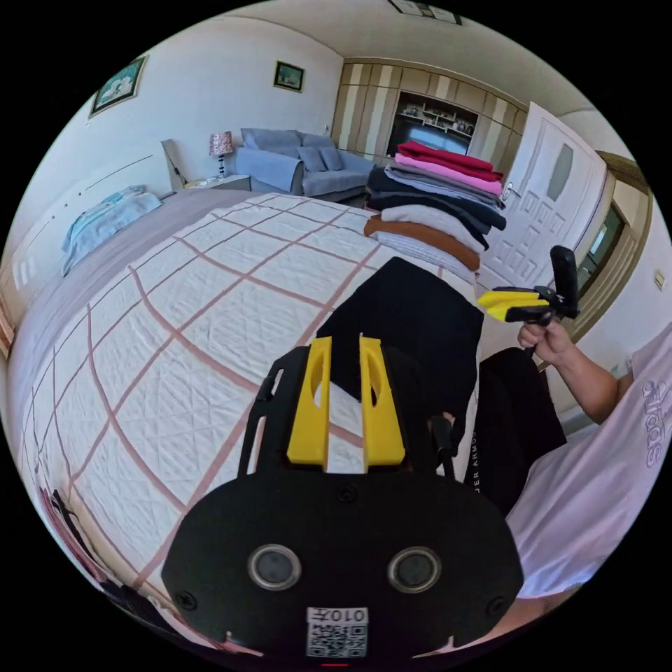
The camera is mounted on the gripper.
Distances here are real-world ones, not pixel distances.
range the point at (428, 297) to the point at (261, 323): 334mm
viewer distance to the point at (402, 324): 331mm
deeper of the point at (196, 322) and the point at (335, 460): The point at (196, 322)
